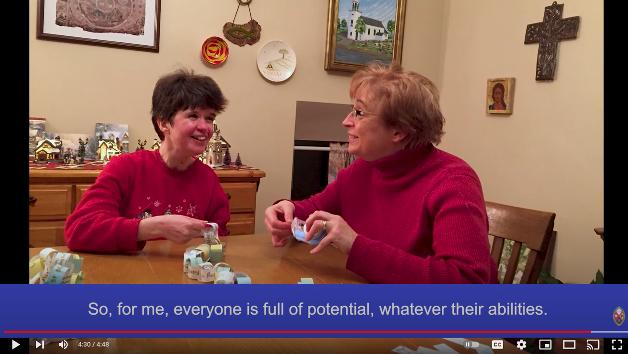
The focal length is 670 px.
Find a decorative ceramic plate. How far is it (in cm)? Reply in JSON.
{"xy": [276, 61], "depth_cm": 351.5}
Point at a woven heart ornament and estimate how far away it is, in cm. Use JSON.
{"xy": [242, 33], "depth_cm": 341.0}
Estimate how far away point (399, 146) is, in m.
1.89
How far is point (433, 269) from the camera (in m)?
1.60
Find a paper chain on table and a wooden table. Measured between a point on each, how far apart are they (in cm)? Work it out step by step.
Paper chain on table: at (215, 255), depth ≈ 173.4 cm
Wooden table: at (237, 257), depth ≈ 179.9 cm
Difference across the image ≈ 5.3 cm
Depth difference = 179.9 − 173.4 = 6.5 cm
Distance = √(difference across the image² + depth difference²) = √(5.3² + 6.5²) = 8.4 cm
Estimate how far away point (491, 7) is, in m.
3.52
